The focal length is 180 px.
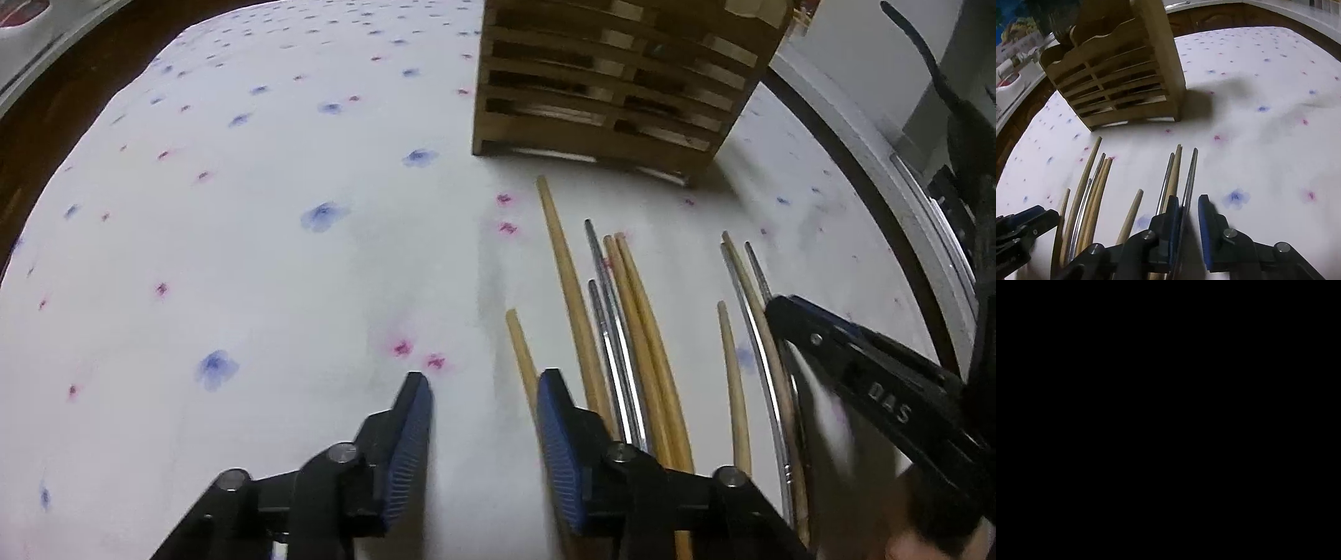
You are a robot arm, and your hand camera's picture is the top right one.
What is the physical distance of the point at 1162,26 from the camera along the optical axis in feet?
0.489

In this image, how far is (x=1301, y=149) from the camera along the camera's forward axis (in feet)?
0.390

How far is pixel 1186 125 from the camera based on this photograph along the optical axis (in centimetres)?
18.3

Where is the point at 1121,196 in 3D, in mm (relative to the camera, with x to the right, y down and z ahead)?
(-44, 50, 150)

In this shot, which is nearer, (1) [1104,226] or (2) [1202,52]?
(1) [1104,226]

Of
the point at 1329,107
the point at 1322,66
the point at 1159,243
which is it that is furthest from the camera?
the point at 1322,66

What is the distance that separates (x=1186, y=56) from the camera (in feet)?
1.042

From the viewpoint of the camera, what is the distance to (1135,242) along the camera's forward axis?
0.067 meters

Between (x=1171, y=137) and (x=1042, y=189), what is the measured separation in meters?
0.200

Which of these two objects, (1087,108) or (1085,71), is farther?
(1087,108)

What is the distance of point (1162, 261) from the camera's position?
58 mm

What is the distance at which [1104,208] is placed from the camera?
14.7cm

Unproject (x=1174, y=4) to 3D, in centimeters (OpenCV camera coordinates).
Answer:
(1.4, -118.2, 119.4)

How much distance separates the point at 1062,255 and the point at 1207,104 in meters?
0.228

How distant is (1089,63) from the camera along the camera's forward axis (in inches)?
6.12

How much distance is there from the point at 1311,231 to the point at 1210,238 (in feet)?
0.260

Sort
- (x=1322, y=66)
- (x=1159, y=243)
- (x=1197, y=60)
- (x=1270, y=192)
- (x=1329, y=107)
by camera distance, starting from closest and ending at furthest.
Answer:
1. (x=1159, y=243)
2. (x=1270, y=192)
3. (x=1329, y=107)
4. (x=1322, y=66)
5. (x=1197, y=60)

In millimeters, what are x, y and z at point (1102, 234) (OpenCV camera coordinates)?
(-59, 79, 130)

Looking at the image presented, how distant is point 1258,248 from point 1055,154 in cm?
29.0

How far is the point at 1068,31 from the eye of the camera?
17.9cm

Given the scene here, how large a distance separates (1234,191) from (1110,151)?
0.463ft

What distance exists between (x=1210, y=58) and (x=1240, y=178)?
0.236 meters

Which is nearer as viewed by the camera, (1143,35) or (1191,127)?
(1143,35)
